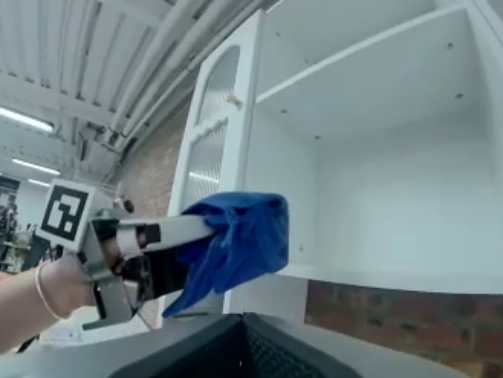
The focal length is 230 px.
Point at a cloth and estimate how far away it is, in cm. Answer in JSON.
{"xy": [246, 248], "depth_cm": 22.2}
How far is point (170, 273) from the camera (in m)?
0.254
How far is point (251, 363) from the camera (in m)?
0.094
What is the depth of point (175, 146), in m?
1.706
